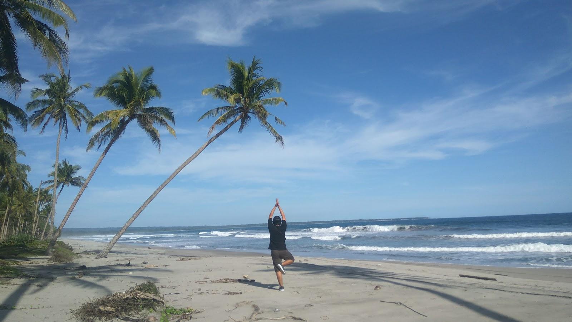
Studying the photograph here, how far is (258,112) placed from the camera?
54.6 ft

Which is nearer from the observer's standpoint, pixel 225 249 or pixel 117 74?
pixel 117 74

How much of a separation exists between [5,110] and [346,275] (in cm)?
1409

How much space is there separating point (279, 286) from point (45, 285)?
5.35 metres

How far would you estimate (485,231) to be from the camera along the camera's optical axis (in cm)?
3322

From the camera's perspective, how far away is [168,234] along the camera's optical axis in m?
76.6

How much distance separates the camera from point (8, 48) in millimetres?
9625

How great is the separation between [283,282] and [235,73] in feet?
39.0

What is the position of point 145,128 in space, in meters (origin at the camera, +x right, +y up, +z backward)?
(-7.36, 1.72, -17.20)

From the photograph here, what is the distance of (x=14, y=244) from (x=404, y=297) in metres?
18.9

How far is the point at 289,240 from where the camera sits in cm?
3406

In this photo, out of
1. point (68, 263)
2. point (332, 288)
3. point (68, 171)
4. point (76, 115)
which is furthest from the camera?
point (68, 171)

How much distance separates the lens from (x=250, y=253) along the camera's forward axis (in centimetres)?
2127

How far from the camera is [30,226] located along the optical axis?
191ft

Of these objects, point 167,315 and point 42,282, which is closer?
point 167,315

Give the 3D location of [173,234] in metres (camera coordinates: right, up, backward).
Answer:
(-25.50, -16.66, -74.38)

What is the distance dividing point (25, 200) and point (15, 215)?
3.22m

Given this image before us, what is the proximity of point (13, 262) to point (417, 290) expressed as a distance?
12782mm

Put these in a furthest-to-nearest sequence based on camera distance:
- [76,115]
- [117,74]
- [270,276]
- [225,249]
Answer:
[225,249], [76,115], [117,74], [270,276]

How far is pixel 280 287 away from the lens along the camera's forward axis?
6746 mm

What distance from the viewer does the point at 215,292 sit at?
22.1 feet

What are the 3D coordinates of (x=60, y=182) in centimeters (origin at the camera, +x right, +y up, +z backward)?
(-2193, -210, -3191)
